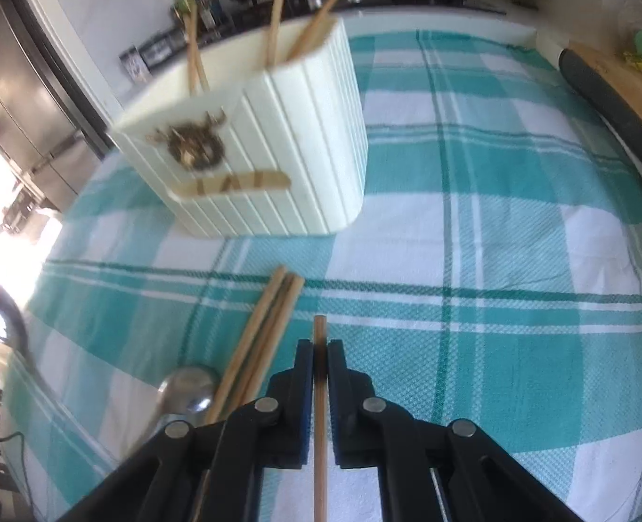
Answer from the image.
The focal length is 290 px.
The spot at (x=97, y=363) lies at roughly 7.8 in from the camera.
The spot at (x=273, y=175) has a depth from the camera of 6.3 in.
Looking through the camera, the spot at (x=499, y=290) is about 6.1 in away.
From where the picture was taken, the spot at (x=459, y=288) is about 6.4 in away.
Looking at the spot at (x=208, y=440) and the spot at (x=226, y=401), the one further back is the spot at (x=226, y=401).
